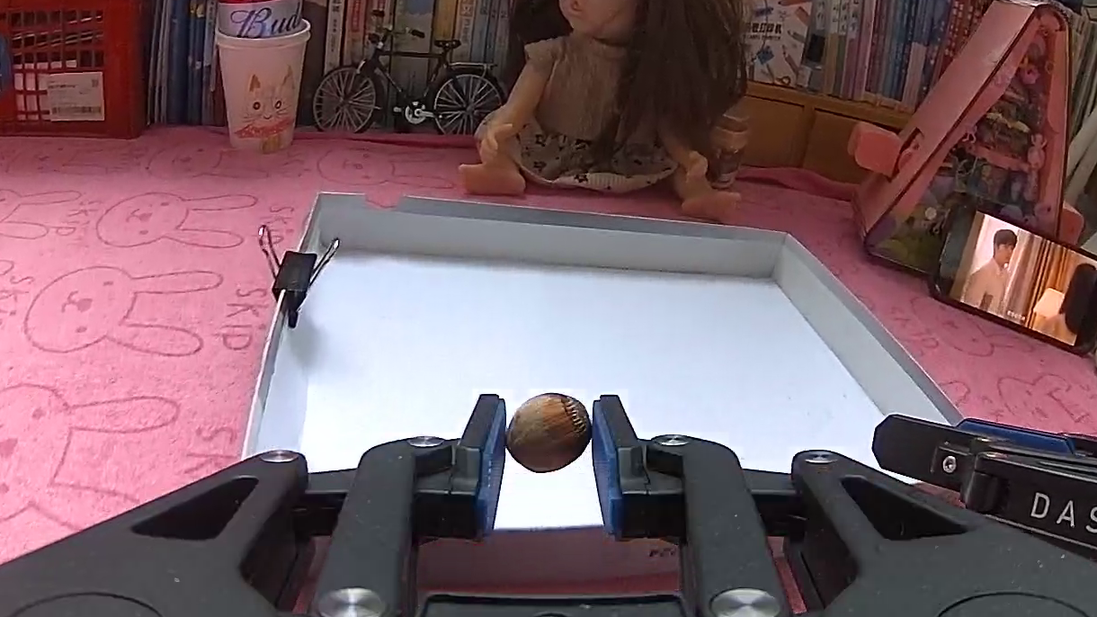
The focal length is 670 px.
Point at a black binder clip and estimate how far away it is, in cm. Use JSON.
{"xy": [295, 272], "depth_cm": 27.9}
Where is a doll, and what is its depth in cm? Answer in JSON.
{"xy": [629, 21], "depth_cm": 47.5}
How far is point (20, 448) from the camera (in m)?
0.192
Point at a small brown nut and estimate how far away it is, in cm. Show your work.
Position in the image: (549, 427)
Edge pixels: (548, 393), (548, 471)
Span in pixels = 471 - 393 = 78 px
True span ~ 1.8 cm
Depth = focal length * true span / span in pixels = 670 * 1.8 / 78 = 15.5 cm
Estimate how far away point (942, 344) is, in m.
0.398
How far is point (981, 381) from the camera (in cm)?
36.2
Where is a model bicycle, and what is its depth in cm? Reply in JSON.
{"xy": [355, 98], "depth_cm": 55.0}
